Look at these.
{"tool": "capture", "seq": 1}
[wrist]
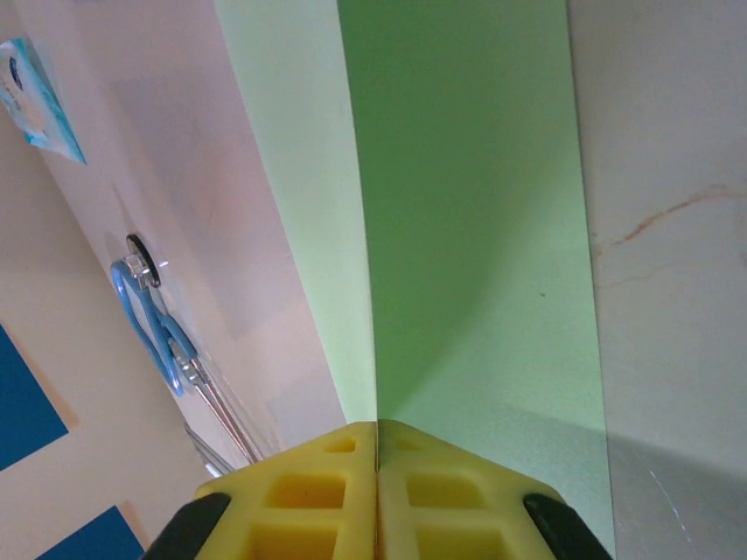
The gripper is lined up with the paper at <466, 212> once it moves 17 mm right and 44 mm up.
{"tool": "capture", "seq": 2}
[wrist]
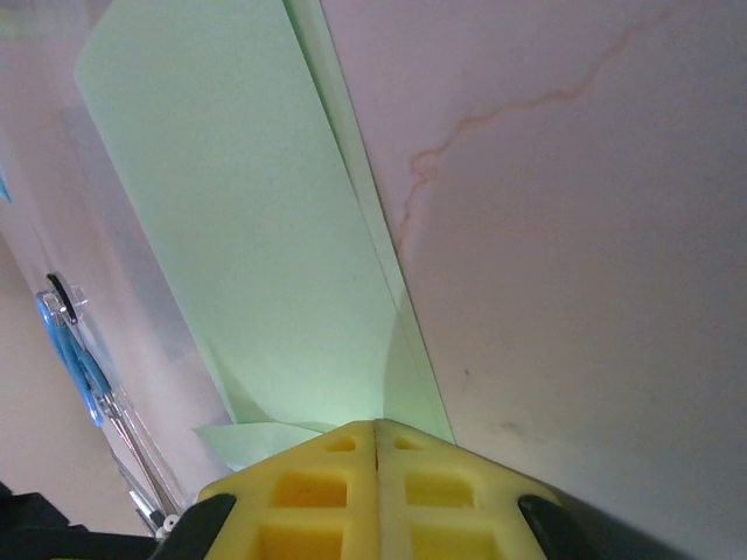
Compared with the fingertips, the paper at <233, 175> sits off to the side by 30 mm left.
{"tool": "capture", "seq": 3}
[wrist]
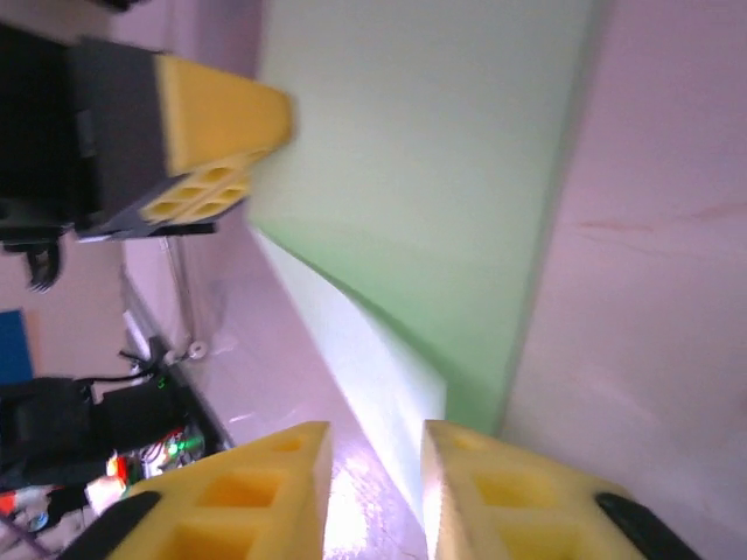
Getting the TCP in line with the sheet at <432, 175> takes 16 mm right and 39 mm up.
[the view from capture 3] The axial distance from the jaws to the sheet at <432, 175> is 65 mm.
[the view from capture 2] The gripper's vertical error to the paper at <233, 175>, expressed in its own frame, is 49 mm up.
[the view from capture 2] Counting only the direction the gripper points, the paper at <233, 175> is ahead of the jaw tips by 25 mm.
